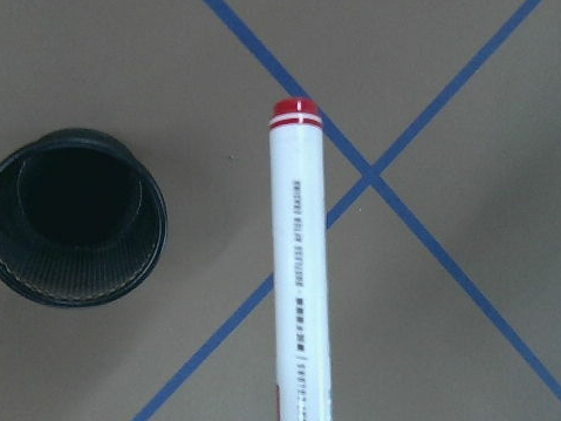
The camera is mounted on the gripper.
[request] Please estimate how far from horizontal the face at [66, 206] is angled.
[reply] around 3 degrees
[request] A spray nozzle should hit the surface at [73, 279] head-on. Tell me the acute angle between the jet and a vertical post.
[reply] around 90 degrees
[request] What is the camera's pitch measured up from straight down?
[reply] around 23 degrees
